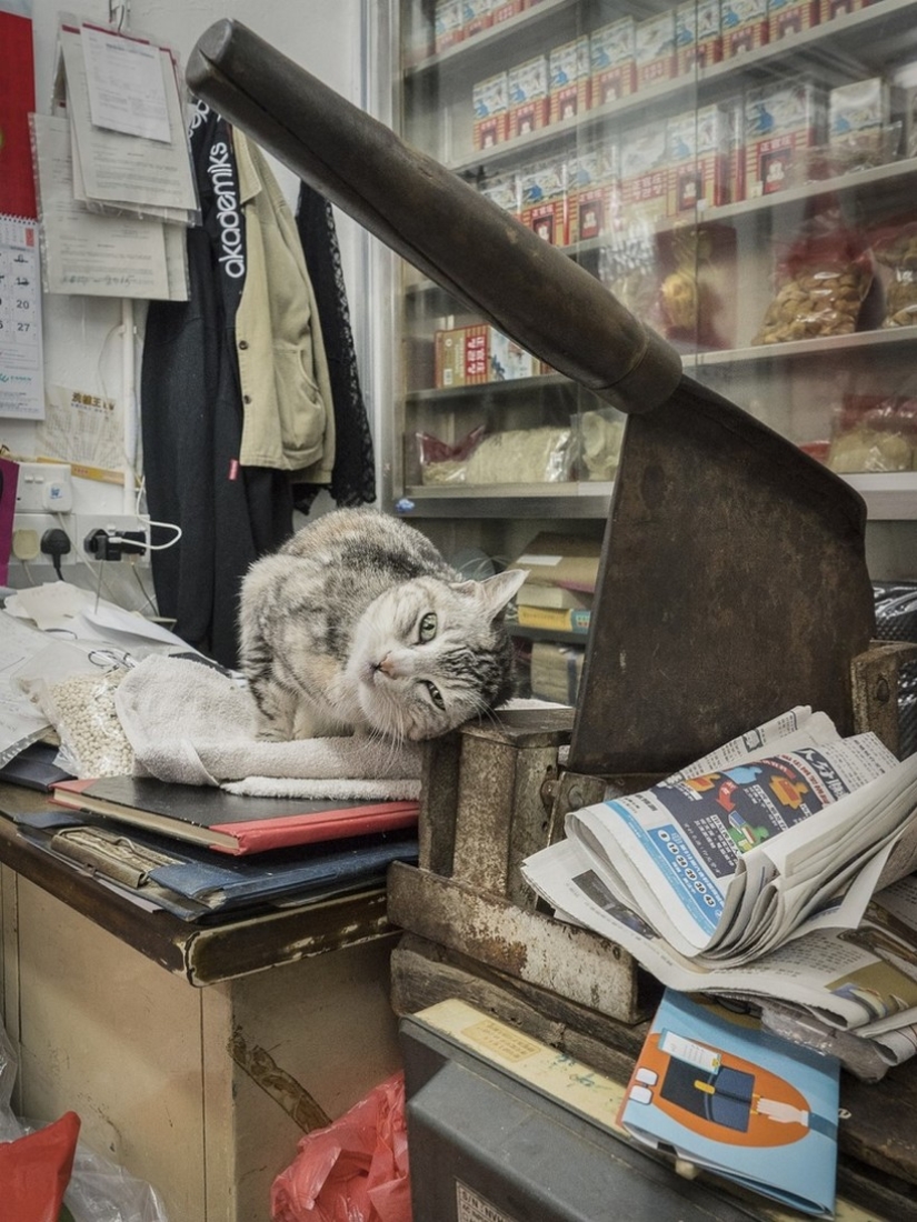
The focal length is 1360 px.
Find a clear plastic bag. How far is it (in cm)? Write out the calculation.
Position in the image: (818, 283)
Edge pixels: (783, 342), (850, 230)
Size in pixels = sqrt((850 - 783)^2 + (342 - 230)^2) = 131 px
Real size: about 17.7 cm
Depth = focal length * real size / size in pixels = 1360 * 17.7 / 131 = 183.8 cm
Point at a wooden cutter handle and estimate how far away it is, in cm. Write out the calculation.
Position in the image: (436, 221)
Edge pixels: (197, 41), (670, 393)
Size in pixels = sqrt((670 - 197)^2 + (393 - 41)^2) = 590 px
Real size: about 35.3 cm
Depth = focal length * real size / size in pixels = 1360 * 35.3 / 590 = 81.4 cm
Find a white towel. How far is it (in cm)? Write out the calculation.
Position in the image: (230, 748)
Edge pixels: (115, 701), (418, 792)
Size in pixels = sqrt((418 - 115)^2 + (792 - 701)^2) = 316 px
Real size: about 25.2 cm
Depth = focal length * real size / size in pixels = 1360 * 25.2 / 316 = 108.5 cm
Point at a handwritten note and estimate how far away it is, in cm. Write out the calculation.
Position in the image: (126, 153)
Edge pixels: (60, 33), (187, 214)
Size in pixels = sqrt((187 - 60)^2 + (214 - 33)^2) = 221 px
Real size: about 29.6 cm
Depth = focal length * real size / size in pixels = 1360 * 29.6 / 221 = 182.2 cm
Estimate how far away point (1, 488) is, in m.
1.719
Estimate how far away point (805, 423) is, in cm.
192.3
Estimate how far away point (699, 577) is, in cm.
96.3
